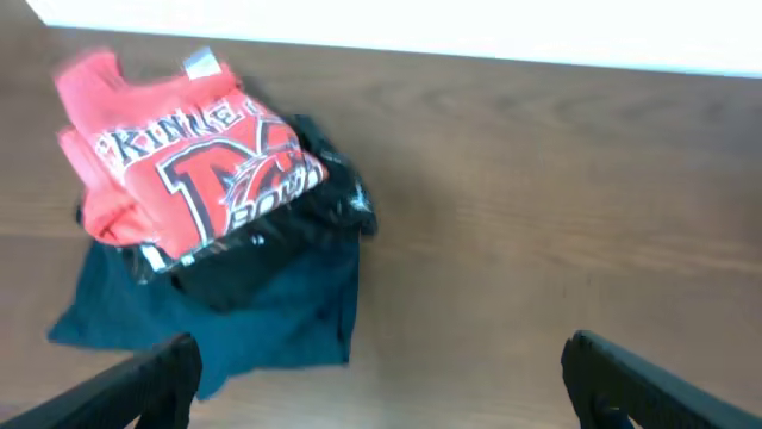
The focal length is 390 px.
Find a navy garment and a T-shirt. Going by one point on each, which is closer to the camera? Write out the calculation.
Navy garment: pixel (289, 333), depth ≈ 35.8 cm
T-shirt: pixel (188, 160), depth ≈ 29.3 cm
Compare the depths: 29.3 < 35.8
Answer: T-shirt
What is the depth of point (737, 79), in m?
0.631
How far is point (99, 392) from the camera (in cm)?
6.3
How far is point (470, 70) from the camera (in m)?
0.602
